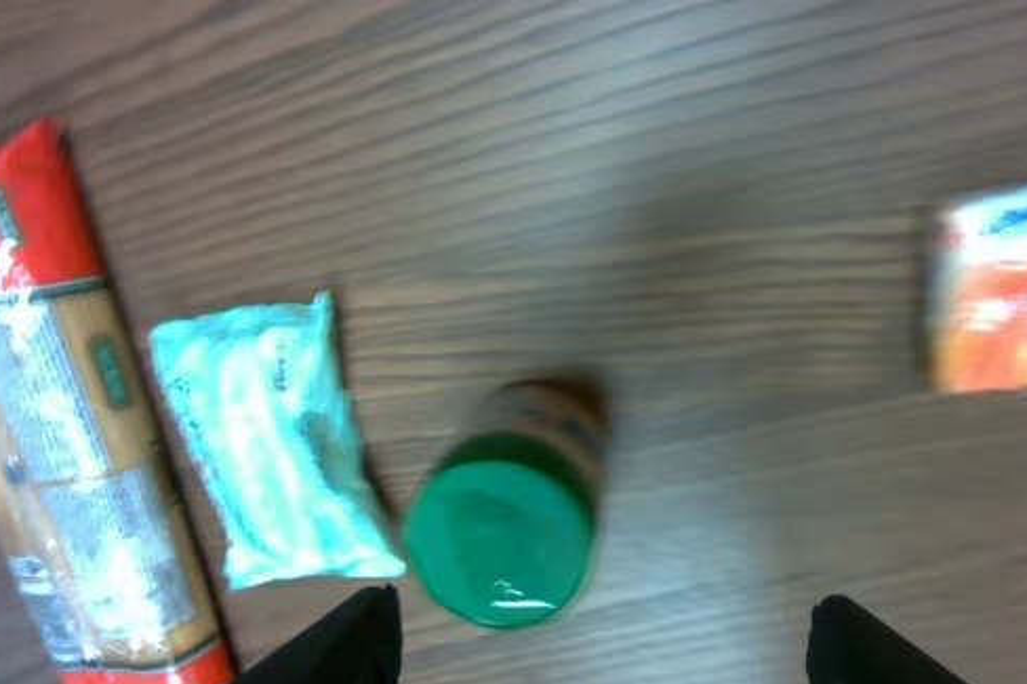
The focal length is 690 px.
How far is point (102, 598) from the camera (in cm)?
31.1
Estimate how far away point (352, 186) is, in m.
0.280
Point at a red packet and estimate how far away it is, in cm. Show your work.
Position in the image: (1021, 234)
Edges: (1016, 190), (1016, 388)
Apparent size = 388 - 190 = 198 px
Physical size ≈ 7.3 cm
Depth = focal length × physical size / apparent size = 690 × 7.3 / 198 = 25.4 cm
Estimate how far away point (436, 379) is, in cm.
30.3
